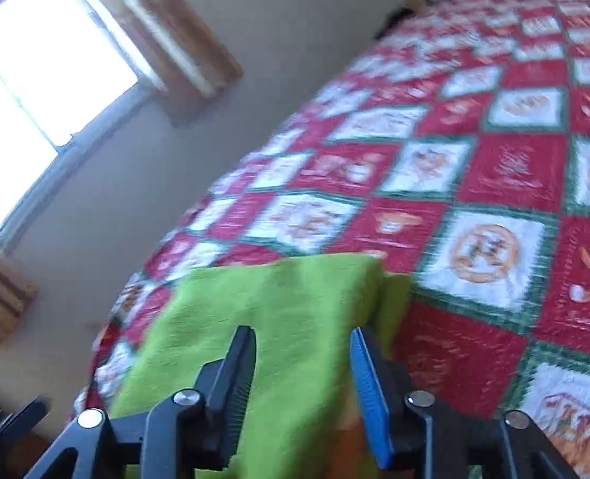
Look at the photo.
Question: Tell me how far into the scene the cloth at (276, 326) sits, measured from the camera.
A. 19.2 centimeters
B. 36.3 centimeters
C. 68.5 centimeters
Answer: A.

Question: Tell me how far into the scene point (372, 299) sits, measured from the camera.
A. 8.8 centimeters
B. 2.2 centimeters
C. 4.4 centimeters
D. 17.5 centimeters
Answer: D.

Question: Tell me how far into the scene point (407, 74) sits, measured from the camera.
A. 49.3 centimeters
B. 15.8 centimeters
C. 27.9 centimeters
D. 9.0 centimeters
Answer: A.

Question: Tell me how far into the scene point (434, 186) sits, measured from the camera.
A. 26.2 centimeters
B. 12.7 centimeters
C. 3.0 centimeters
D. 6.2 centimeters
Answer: A.

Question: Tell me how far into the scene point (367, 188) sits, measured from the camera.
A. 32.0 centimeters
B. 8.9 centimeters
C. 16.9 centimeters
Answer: A.

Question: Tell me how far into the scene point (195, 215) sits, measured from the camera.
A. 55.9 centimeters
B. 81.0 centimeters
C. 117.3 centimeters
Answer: A.

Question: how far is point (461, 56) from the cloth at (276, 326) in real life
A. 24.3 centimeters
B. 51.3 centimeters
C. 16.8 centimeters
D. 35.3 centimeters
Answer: B.

